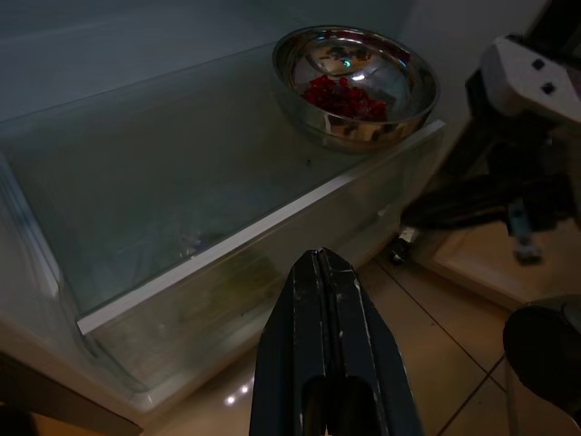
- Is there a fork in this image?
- No.
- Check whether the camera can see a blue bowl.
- No.
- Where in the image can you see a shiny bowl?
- (356, 84)
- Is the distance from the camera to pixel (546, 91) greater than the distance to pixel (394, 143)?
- No.
